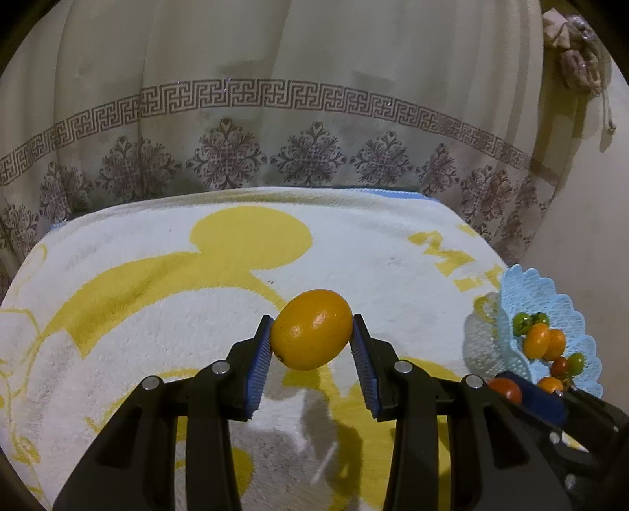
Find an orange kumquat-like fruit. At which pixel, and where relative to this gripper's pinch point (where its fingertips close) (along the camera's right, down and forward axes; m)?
(311, 329), offset (0.000, -0.004, -0.029)

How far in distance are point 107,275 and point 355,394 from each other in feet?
0.90

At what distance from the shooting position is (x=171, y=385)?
0.230 ft

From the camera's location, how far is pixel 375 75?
32.7cm

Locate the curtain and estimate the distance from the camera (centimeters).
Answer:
(275, 118), 34.6 centimeters

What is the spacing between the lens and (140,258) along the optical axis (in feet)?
0.74

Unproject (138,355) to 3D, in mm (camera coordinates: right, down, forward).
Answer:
(-144, 81, 152)

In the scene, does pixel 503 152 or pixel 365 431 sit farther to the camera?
pixel 503 152

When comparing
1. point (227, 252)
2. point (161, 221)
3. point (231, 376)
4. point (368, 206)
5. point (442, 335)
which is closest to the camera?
point (231, 376)

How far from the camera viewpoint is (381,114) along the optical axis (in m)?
0.38

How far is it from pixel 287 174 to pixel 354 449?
0.42 metres

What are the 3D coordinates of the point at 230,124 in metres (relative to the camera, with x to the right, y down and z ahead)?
(-0.133, -0.221, 0.338)

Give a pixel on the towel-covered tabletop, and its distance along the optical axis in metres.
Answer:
(165, 315), 0.187 metres

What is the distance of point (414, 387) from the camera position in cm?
6.5

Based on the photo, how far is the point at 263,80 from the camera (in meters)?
0.30

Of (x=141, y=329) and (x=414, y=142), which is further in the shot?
(x=414, y=142)

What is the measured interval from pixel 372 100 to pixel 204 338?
0.45 m

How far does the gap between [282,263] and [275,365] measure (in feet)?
0.38

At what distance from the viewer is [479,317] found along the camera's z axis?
0.22m

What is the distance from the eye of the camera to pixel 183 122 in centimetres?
29.6
